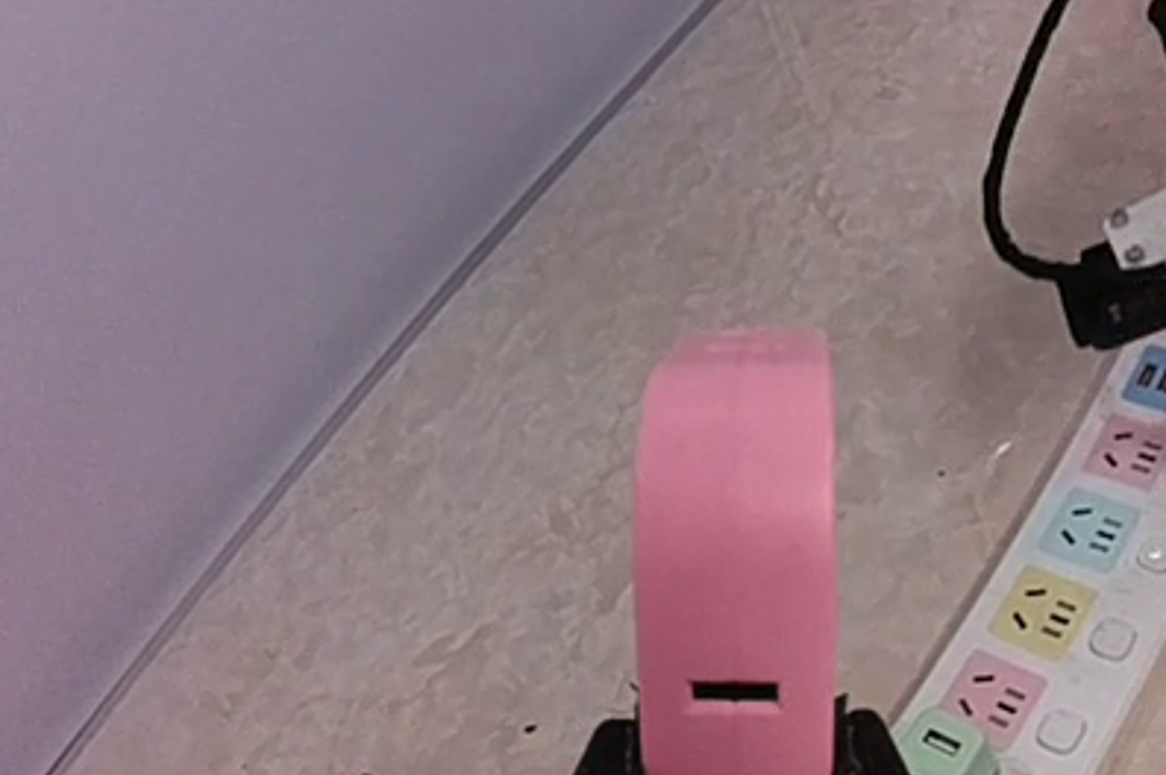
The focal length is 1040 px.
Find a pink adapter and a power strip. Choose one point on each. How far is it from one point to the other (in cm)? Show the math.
Pink adapter: pixel (738, 403), depth ≈ 8.3 cm
Power strip: pixel (1047, 664), depth ≈ 35.9 cm
Difference across the image ≈ 19.2 cm
Depth difference = 35.9 - 8.3 = 27.6 cm
Straight-line distance = √(difference across the image² + depth difference²) = √(19.2² + 27.6²) = 33.6 cm
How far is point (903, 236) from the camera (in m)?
0.62
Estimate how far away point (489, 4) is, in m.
0.79
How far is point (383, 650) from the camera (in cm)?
51.3
